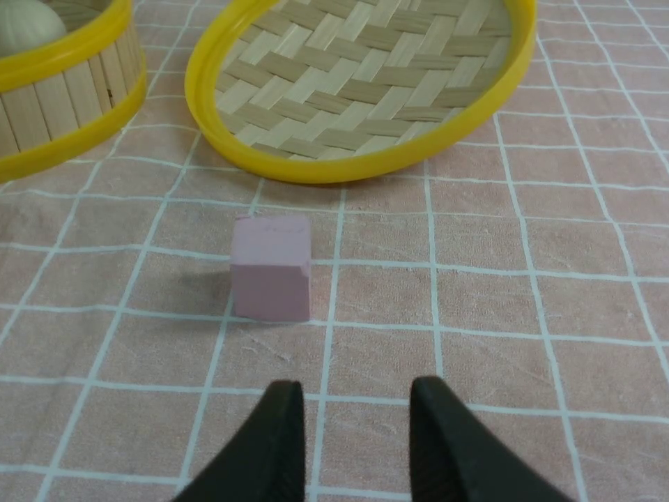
Input: Distance of point (649,58) from the lens?
A. 13.8 centimetres
B. 48.9 centimetres
C. 26.0 centimetres
Output: B
Input: How far away from the viewer does point (254,258) sit?
A. 26.4 centimetres
B. 15.1 centimetres
C. 80.6 centimetres
D. 46.1 centimetres
Output: A
Input: Which has the lower depth value, point (370,369) or point (438,456)?
A. point (370,369)
B. point (438,456)
Output: B
Input: What is the Euclidean distance between point (649,58) and point (254,258)?
A. 38.5 centimetres
B. 69.3 centimetres
Output: A
Input: How far away from the viewer does point (418,158) sit?
A. 17.9 centimetres
B. 34.0 centimetres
Output: B
Input: i need the depth for point (478,111)
A. 34.1 centimetres
B. 106.4 centimetres
C. 60.2 centimetres
D. 19.3 centimetres
Output: A
Input: Tell me the distance between point (418,158) and point (438,456).
A. 26.3 centimetres
B. 15.2 centimetres
C. 78.3 centimetres
D. 45.4 centimetres
Output: A
Input: How far is point (478,111) from point (370,369)?
A. 7.8 centimetres
B. 15.9 centimetres
C. 32.3 centimetres
Output: B
